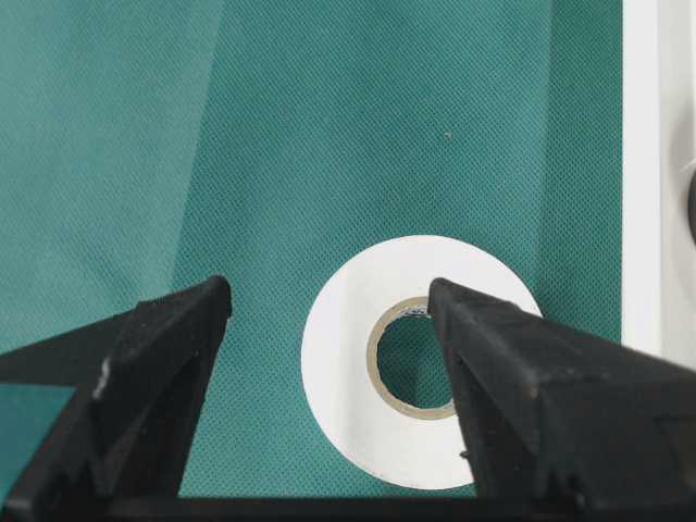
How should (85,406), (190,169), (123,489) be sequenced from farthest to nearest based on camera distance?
(190,169), (123,489), (85,406)

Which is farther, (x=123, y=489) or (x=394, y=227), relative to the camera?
(x=394, y=227)

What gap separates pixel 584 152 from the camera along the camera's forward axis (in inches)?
9.77

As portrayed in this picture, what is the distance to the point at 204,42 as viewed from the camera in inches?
10.04

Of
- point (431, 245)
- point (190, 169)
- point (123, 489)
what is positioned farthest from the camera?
point (190, 169)

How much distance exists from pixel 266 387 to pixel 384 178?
0.267ft

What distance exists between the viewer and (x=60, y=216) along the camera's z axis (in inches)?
9.38

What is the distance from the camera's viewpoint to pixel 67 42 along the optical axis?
0.833ft

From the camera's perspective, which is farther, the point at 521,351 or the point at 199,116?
the point at 199,116

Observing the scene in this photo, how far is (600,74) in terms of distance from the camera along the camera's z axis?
255 millimetres

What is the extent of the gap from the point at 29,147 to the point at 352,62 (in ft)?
0.383

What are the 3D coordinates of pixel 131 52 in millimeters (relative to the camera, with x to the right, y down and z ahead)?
(-76, -79, 253)

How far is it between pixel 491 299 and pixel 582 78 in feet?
0.507

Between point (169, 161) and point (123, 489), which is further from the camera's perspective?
point (169, 161)

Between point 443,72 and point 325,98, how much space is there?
4.4cm

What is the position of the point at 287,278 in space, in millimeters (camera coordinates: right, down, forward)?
(-18, 2, 235)

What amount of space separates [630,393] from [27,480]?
0.071 m

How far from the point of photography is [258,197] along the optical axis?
242 mm

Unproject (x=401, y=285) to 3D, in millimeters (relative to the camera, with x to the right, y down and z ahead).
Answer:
(18, 4, 218)

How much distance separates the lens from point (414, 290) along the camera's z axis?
0.714ft

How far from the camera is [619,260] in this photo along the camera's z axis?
0.784 feet

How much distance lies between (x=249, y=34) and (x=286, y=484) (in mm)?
158

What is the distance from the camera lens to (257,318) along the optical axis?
232mm
